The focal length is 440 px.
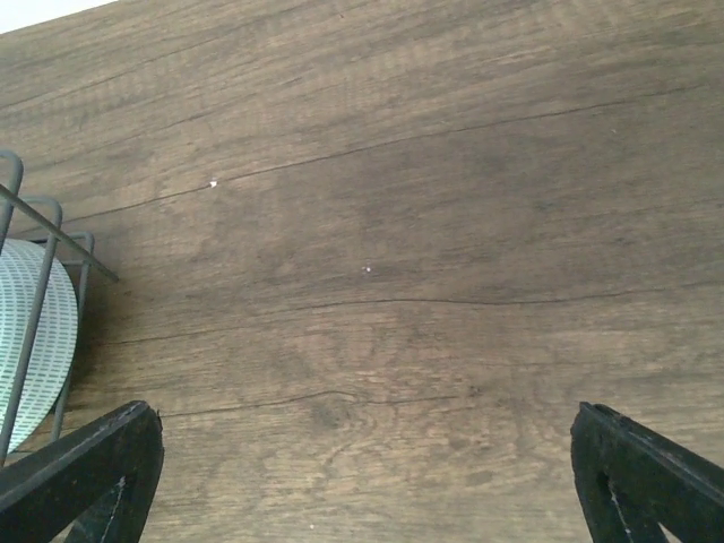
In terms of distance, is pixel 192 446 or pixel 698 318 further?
pixel 192 446

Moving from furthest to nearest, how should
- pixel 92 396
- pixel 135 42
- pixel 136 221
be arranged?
1. pixel 135 42
2. pixel 136 221
3. pixel 92 396

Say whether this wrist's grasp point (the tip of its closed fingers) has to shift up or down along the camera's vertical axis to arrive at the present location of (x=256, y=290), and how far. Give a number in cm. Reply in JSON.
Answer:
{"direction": "up", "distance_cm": 2.5}

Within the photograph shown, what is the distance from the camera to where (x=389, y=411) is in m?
0.196

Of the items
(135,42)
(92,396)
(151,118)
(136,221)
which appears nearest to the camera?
(92,396)

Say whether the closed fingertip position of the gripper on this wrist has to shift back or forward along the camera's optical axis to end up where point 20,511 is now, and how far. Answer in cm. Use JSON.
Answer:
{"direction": "back", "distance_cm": 3.6}

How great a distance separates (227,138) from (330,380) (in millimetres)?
152

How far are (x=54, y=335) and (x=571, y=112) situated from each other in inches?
10.65

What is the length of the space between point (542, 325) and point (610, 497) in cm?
11.9

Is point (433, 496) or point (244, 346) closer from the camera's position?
point (433, 496)

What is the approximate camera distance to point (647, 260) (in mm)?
194

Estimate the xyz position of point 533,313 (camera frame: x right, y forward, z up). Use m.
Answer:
(0.078, 0.197, -0.019)

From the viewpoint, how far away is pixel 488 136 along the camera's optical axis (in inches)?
8.90

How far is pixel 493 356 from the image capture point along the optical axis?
195mm

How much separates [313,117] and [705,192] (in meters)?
0.197

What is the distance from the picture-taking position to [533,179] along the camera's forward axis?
8.47 inches

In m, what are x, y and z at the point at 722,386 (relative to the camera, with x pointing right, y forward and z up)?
(0.146, 0.176, -0.046)

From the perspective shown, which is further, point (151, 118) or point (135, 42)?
point (135, 42)

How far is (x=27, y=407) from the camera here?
0.191 metres

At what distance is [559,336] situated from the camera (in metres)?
0.192

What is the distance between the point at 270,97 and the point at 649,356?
0.770ft

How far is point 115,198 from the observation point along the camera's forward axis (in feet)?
0.849

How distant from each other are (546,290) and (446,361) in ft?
0.183

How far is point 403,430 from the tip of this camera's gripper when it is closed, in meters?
0.105

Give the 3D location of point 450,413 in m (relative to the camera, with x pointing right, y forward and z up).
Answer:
(0.039, 0.191, -0.062)

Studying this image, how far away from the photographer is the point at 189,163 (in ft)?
0.840

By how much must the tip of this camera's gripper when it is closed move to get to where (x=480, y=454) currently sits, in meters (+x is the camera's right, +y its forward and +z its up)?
(0.049, 0.089, -0.042)
